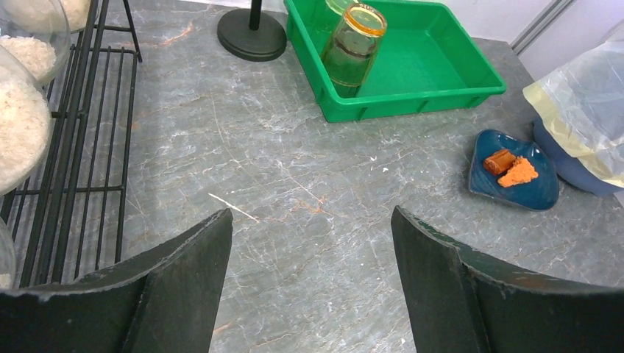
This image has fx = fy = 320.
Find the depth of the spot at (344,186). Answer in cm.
44.4 cm
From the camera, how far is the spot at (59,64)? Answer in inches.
9.0 in
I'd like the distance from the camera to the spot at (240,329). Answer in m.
0.322 m
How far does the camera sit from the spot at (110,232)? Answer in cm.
33.1 cm
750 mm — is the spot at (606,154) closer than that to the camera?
yes
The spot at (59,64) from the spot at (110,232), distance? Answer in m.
0.176 m
